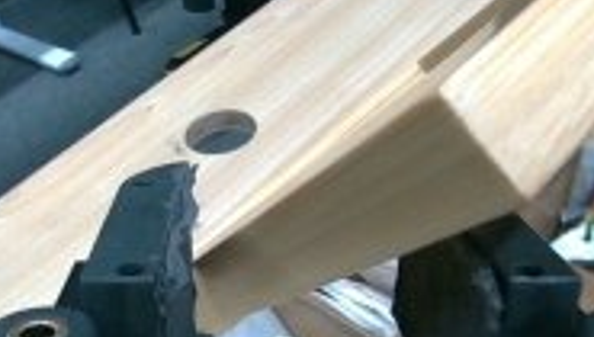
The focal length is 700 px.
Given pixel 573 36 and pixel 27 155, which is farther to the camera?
pixel 27 155

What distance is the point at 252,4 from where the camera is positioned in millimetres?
1572

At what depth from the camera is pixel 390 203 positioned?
0.08 m

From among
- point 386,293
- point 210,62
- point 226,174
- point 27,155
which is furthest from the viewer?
point 27,155

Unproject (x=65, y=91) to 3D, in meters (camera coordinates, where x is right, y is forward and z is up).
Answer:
(-0.604, 1.801, 0.199)

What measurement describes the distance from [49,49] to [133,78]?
284 mm

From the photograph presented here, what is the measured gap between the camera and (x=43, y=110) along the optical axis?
174.6cm

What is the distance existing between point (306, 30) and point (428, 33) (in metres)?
0.10

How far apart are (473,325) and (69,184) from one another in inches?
16.10

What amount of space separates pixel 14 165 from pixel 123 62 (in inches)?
17.41

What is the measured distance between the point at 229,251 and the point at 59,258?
0.33 metres

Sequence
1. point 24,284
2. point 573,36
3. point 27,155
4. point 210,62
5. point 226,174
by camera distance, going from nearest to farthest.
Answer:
point 573,36 < point 24,284 < point 226,174 < point 210,62 < point 27,155

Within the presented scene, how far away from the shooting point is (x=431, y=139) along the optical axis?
0.07 meters

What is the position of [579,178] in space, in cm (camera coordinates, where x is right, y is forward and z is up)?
(12.5, 31.9, -0.5)

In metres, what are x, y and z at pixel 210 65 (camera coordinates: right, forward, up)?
(-0.068, 0.546, 0.078)

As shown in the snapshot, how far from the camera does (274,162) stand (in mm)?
447

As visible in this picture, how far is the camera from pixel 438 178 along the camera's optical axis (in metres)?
0.07

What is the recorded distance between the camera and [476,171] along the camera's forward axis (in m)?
0.07

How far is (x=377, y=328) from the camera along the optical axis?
254 millimetres

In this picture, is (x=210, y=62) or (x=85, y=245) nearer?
(x=85, y=245)

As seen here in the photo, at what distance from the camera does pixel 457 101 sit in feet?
0.21

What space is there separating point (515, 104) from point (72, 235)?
0.39 metres

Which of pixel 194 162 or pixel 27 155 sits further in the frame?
pixel 27 155
